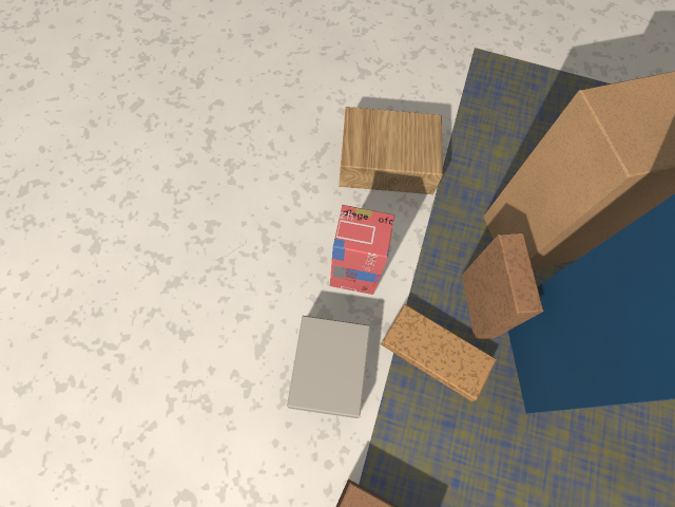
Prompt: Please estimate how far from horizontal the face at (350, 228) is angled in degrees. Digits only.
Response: 0

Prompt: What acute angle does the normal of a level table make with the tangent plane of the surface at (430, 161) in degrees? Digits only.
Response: 90

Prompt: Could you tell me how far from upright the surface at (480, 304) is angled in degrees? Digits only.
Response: 0

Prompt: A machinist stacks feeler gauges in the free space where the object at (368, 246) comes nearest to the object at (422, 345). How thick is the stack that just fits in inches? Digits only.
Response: 0.9

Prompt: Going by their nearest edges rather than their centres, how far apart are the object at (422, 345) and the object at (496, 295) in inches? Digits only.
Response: 0.3

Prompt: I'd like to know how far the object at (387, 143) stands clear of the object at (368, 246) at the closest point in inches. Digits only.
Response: 2.1

